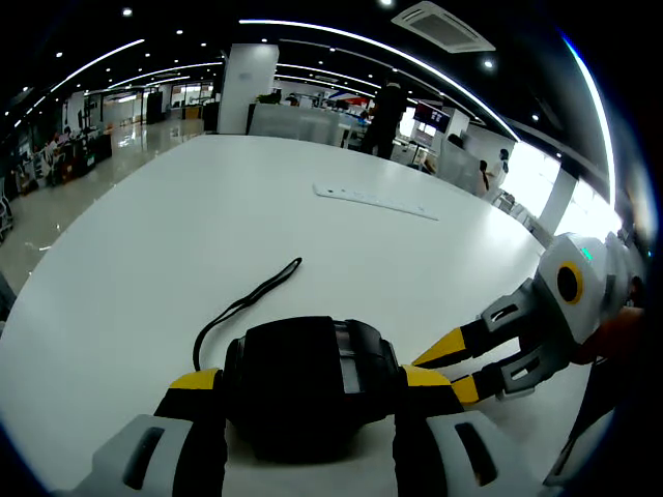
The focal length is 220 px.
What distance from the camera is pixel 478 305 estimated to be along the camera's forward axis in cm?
25.2

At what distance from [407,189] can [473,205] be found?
446 millimetres

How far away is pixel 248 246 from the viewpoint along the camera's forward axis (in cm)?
24.2

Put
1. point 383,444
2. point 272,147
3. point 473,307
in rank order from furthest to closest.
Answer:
point 272,147, point 473,307, point 383,444

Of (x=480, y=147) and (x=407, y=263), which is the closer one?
(x=407, y=263)

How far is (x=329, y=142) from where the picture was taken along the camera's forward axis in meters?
1.028

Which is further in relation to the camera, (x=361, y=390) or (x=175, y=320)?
(x=175, y=320)

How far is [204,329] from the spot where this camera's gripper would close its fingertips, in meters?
0.095

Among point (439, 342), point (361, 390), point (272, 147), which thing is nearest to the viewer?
point (361, 390)

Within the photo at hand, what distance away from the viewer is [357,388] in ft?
0.215

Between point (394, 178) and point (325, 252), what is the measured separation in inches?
20.38

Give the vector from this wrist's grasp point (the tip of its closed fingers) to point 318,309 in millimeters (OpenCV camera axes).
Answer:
(-5, -16, 82)

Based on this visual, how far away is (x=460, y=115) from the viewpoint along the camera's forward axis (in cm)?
416.5

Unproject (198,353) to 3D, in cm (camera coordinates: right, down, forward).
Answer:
(-8.7, 6.6, 13.1)

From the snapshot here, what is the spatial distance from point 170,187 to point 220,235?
19.6 centimetres

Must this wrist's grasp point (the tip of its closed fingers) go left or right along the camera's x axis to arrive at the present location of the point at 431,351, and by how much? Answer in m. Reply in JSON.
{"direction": "right", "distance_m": 0.084}

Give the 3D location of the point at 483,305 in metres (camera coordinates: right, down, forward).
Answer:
(0.242, 0.065, 0.255)

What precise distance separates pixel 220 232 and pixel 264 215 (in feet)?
0.237

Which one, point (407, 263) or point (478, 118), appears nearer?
point (407, 263)

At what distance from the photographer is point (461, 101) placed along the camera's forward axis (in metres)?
3.732

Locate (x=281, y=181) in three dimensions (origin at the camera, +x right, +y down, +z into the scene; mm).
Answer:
(-76, -158, 408)

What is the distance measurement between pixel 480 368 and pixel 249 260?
0.282m

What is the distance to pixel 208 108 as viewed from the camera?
3.661 metres

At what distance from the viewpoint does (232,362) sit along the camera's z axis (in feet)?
0.277

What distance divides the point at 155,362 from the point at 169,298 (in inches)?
2.52

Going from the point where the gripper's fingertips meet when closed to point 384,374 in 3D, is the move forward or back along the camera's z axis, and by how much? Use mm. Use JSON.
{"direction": "back", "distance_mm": 38}

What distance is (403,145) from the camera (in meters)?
3.492
